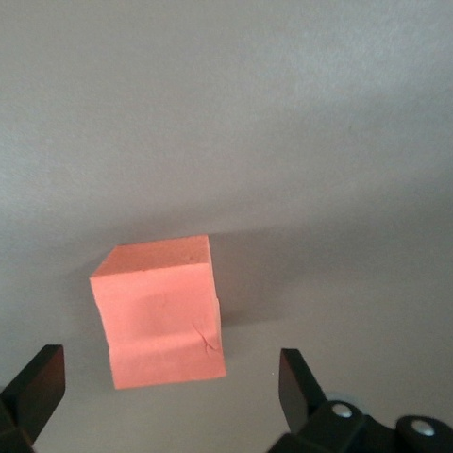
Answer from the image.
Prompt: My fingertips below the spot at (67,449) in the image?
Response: No.

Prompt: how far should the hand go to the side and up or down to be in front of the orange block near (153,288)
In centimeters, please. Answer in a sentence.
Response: Along its own axes, the gripper should go toward the orange block near (153,288) by 1.0 cm to the left and 3.3 cm up.

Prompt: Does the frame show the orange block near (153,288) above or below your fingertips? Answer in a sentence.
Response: In the frame, the orange block near (153,288) is above the fingertips.

